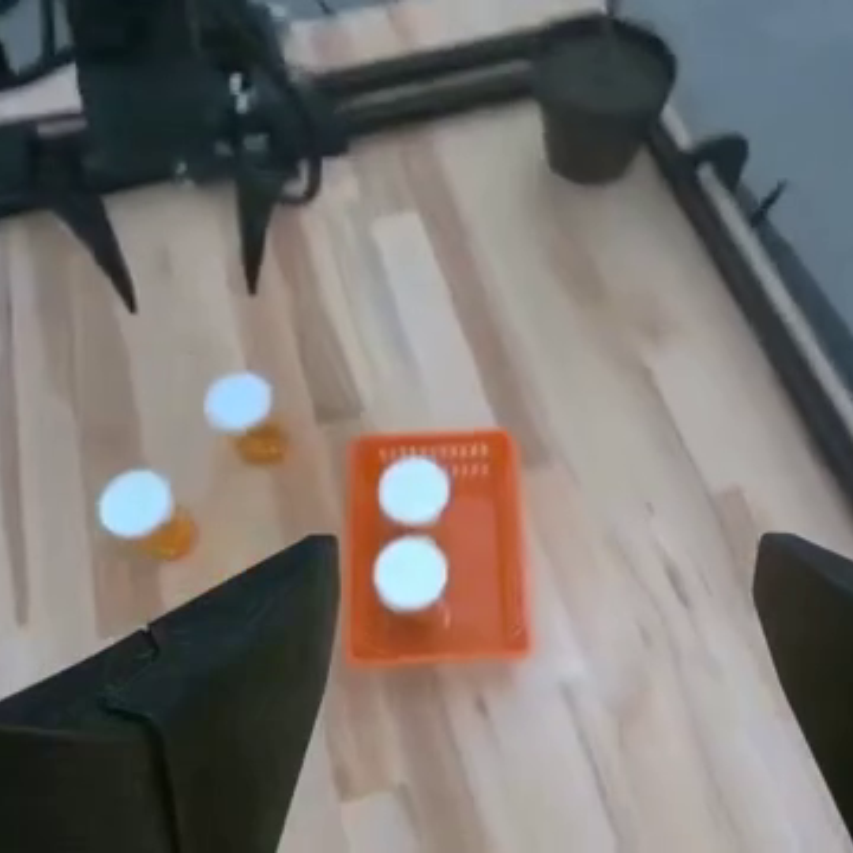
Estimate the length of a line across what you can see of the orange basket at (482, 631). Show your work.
Real size ~ 15.1 cm
Edges: (432, 435), (438, 660)
Size in pixels = sqrt((438 - 432)**2 + (660 - 435)**2) = 225 px
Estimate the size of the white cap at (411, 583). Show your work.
Real size ~ 4.6 cm
Edges: (411, 536), (411, 612)
Size in pixels = 612 - 536 = 76 px
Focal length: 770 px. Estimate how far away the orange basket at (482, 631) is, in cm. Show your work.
Distance from the camera = focal length * real size / size in pixels = 770 * 15.1 / 225 = 51.7 cm
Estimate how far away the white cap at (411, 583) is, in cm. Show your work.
Distance from the camera = focal length * real size / size in pixels = 770 * 4.6 / 76 = 46.6 cm
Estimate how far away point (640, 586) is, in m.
0.534
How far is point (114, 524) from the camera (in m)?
0.484
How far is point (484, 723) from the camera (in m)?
0.493
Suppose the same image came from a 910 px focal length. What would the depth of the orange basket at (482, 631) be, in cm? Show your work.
Distance from the camera = focal length * real size / size in pixels = 910 * 15.1 / 225 = 61.1 cm
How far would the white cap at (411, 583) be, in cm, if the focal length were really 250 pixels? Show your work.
Distance from the camera = focal length * real size / size in pixels = 250 * 4.6 / 76 = 15.1 cm
